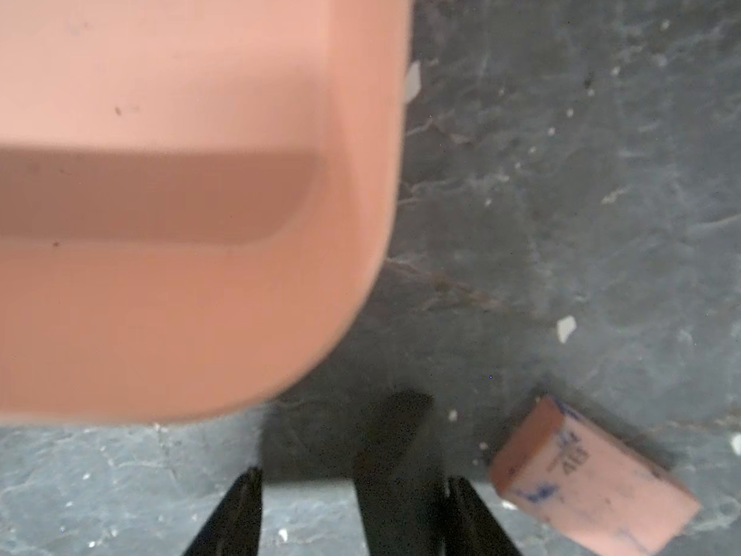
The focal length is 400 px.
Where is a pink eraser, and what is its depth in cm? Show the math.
Pixel: (564, 469)
Endpoints: (512, 436), (669, 540)
Size in pixels = √((669 - 512)² + (540 - 436)²) = 188 px
Real size ≈ 4.7 cm
Depth = focal length × real size / size in pixels = 400 × 4.7 / 188 = 10.0 cm
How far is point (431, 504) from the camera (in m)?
0.091
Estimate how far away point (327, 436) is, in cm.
9.9
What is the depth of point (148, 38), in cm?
7.3
